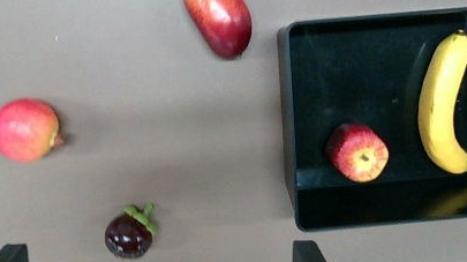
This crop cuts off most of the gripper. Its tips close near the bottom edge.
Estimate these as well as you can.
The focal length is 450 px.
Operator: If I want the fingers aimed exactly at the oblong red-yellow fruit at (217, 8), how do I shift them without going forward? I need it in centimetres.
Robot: right: 4 centimeters and up: 12 centimeters
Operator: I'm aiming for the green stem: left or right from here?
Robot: left
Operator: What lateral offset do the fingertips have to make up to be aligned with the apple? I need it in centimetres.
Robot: right: 21 centimeters
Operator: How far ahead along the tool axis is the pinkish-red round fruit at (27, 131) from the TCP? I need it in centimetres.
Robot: 36 centimeters
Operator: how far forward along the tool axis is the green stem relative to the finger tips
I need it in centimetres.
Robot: 41 centimeters
